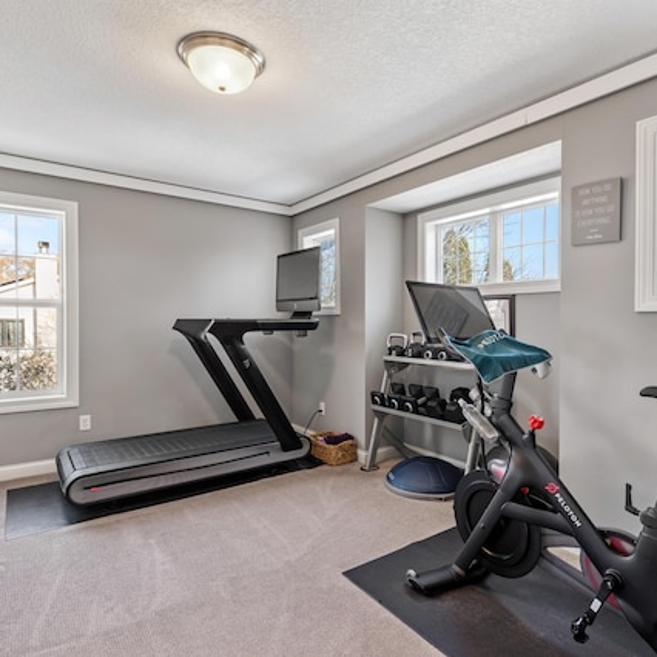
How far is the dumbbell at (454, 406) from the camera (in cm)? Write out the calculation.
Opposite edges: (464, 386), (452, 422)
Real span ≈ 28.8 cm
Span in the image = √((464 - 452)² + (422 - 386)²) = 38 px
Focal length ≈ 450 px
Distance from the camera = focal length × real span / span in the image = 450 × 28.8 / 38 = 341.1 cm
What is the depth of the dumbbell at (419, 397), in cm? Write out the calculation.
Opposite edges: (404, 399), (440, 399)
Real span ≈ 31.0 cm
Span in the image = 440 - 404 = 36 px
Distance from the camera = focal length × real span / span in the image = 450 × 31.0 / 36 = 387.5 cm
